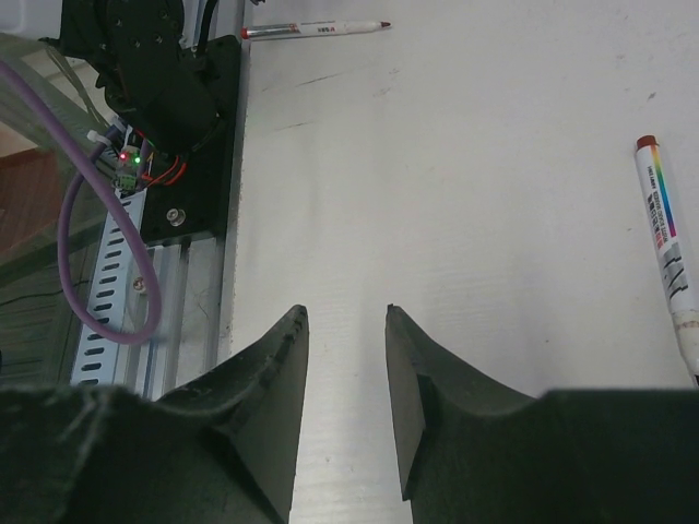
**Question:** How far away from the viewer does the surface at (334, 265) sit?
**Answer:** 10.6 inches

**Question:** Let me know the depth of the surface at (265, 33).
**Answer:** 14.5 inches

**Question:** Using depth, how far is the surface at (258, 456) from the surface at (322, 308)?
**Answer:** 7.6 inches

